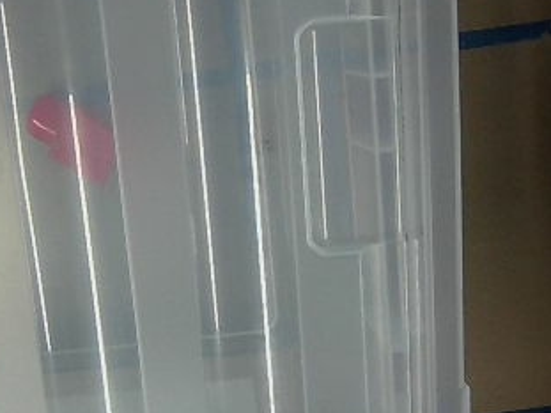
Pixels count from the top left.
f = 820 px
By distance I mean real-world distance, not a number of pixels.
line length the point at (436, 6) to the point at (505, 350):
306 mm
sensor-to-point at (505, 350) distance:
520 mm
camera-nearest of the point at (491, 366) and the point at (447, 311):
The point at (447, 311)
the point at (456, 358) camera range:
309 mm
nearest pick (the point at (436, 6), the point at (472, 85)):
The point at (436, 6)
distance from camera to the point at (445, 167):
291 mm
